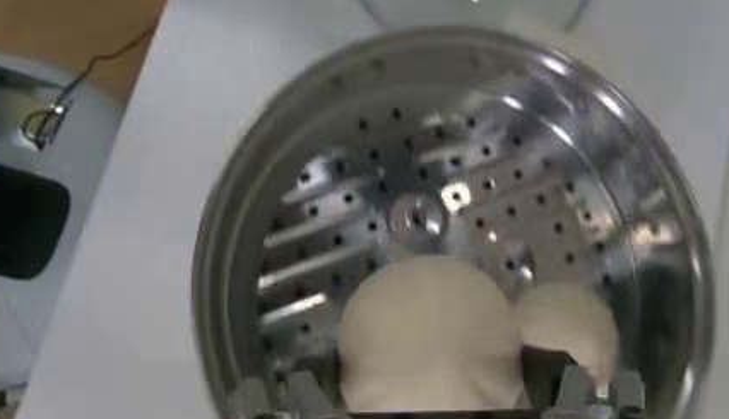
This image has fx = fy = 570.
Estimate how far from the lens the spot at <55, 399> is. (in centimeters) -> 48.3
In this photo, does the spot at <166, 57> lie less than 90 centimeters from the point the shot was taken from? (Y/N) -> Y
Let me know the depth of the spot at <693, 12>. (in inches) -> 24.5
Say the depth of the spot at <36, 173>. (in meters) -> 1.047
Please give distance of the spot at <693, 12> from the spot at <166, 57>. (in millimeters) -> 570
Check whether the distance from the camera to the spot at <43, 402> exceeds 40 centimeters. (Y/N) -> Y
